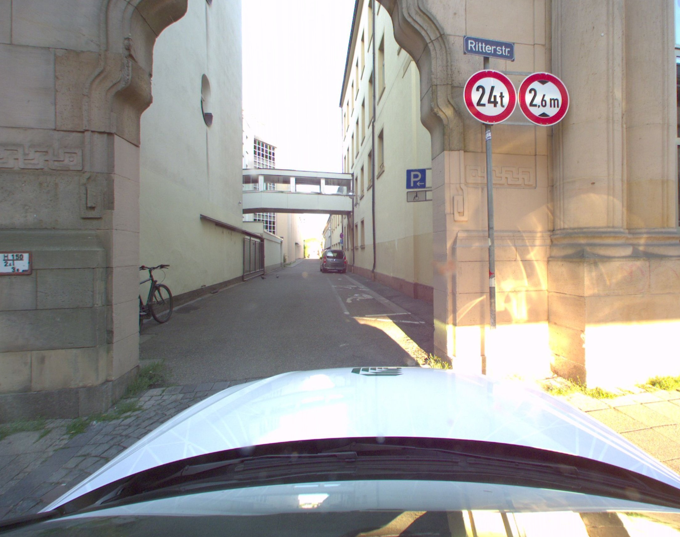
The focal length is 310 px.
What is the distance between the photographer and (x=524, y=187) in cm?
346

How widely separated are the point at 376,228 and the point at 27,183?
1201 cm

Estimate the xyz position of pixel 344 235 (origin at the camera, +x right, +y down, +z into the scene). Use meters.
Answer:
(0.68, -3.12, 29.27)

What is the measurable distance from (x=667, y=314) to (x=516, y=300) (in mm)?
1580

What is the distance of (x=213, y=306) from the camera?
7857mm

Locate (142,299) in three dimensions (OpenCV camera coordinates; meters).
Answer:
(-2.11, 0.32, 3.61)

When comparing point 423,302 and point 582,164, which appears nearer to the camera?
point 582,164

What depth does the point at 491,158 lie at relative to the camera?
135 inches

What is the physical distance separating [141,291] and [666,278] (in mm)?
5707

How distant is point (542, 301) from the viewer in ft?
11.2

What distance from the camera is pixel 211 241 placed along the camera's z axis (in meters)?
10.2

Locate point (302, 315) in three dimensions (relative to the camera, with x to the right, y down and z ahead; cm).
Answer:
(-73, 95, 659)

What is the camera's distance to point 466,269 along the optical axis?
334cm

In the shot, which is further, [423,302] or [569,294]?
[423,302]

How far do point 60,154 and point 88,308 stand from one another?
145 cm

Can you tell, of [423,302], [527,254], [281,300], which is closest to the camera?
[527,254]

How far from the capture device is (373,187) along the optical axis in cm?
1401

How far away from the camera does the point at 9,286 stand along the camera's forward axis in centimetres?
304

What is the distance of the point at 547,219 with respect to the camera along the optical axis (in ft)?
11.5

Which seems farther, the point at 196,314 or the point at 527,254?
the point at 196,314

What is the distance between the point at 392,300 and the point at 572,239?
554 cm

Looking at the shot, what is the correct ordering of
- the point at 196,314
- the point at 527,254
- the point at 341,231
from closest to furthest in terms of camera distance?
the point at 527,254 < the point at 196,314 < the point at 341,231

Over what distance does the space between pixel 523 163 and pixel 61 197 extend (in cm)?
484
